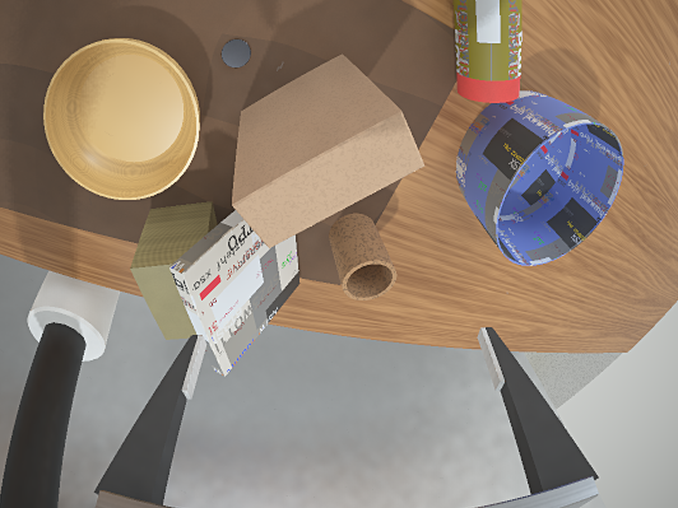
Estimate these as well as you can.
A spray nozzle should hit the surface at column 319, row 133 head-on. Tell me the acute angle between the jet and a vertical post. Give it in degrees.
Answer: 90
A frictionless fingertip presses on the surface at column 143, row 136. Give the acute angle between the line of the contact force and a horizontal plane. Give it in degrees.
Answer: 90
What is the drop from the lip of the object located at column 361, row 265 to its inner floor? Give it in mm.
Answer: 51
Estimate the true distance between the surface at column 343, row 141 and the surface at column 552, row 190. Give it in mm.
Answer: 269
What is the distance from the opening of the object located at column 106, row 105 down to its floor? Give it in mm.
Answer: 27
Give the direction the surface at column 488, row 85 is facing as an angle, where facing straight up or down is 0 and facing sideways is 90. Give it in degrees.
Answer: 31
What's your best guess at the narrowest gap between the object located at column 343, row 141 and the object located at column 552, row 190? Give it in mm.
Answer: 90
